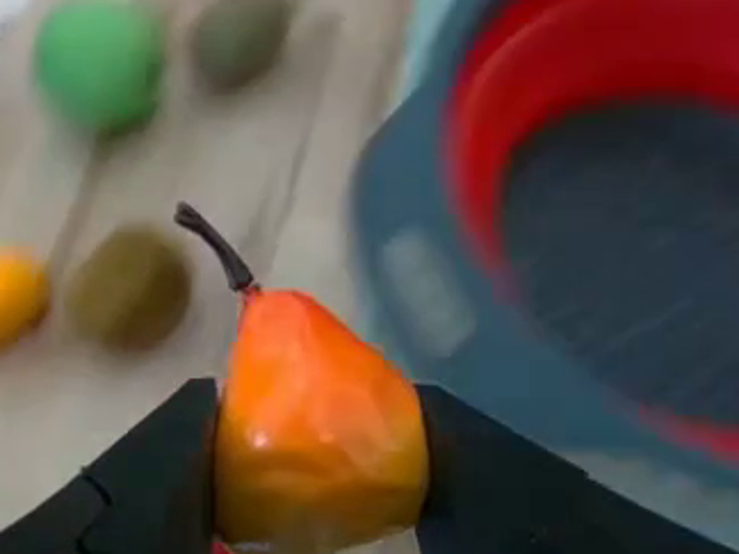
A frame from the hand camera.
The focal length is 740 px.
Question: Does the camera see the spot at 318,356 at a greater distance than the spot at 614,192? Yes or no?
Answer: no

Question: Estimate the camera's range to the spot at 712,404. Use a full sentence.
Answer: The spot at 712,404 is at a depth of 26 cm.

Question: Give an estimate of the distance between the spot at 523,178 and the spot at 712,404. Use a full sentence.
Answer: The straight-line distance between the spot at 523,178 and the spot at 712,404 is 10 cm.

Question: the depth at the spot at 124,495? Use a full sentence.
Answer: Along the camera's viewing axis, the spot at 124,495 is 7 cm out.

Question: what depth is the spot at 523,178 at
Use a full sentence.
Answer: The depth of the spot at 523,178 is 29 cm.

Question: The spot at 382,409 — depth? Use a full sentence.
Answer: The spot at 382,409 appears at a camera distance of 9 cm.

